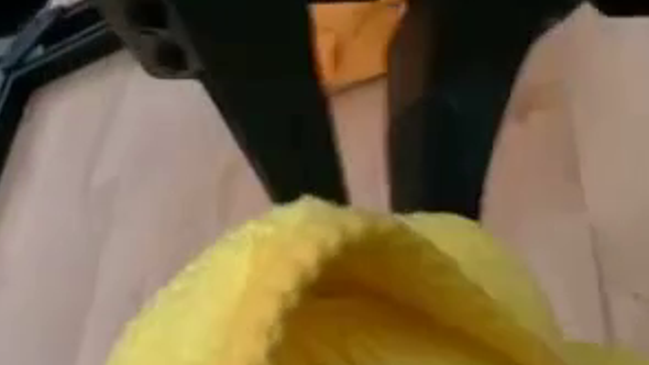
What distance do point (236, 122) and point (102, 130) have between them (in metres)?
0.526

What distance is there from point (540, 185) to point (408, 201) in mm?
239

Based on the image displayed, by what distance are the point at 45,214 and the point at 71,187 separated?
29 millimetres

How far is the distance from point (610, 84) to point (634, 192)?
0.069 metres

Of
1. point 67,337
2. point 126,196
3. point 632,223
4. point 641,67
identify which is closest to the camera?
point 632,223

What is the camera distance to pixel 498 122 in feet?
0.403

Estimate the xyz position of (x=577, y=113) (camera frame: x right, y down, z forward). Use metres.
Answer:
(0.131, -0.036, 0.360)

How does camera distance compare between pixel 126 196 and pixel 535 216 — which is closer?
pixel 535 216

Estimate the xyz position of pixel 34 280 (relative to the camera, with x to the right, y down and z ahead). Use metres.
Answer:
(-0.210, 0.073, 0.551)

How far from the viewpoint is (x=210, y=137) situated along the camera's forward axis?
0.530 metres

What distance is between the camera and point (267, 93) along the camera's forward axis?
0.382 feet

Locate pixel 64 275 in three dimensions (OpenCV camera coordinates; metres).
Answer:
(-0.182, 0.068, 0.531)

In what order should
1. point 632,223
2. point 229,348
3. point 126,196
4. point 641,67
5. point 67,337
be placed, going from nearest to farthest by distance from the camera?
point 229,348 < point 632,223 < point 641,67 < point 67,337 < point 126,196

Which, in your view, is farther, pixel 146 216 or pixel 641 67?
pixel 146 216

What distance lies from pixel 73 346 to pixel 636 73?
38.3 centimetres

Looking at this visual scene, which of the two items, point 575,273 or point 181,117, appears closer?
point 575,273

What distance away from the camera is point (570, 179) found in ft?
1.116

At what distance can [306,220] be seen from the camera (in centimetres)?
6.9

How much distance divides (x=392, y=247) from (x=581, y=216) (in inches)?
11.07

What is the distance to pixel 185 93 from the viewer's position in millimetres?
581

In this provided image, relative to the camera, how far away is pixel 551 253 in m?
0.323

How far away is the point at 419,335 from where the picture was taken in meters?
0.070

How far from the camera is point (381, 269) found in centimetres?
6.9
